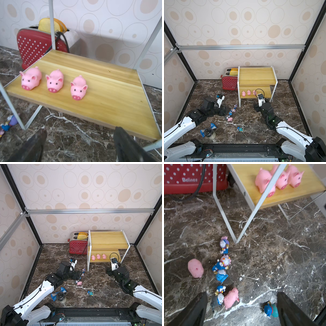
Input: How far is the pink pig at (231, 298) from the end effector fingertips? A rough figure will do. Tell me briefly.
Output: It's 15 cm.
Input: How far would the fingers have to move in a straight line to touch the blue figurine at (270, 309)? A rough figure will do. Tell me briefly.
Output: I'd put it at 21 cm.
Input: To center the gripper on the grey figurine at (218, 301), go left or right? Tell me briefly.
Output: It's left for the grey figurine at (218, 301).
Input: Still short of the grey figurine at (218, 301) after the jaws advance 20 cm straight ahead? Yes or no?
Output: No.
